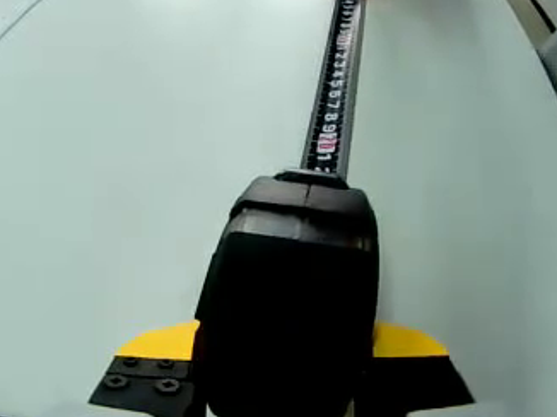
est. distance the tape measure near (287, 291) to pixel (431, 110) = 19 centimeters
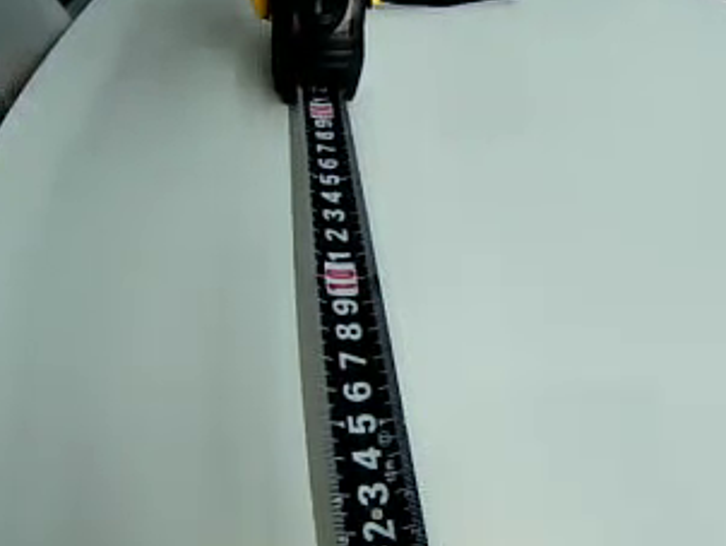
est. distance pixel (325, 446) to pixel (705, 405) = 14 centimeters
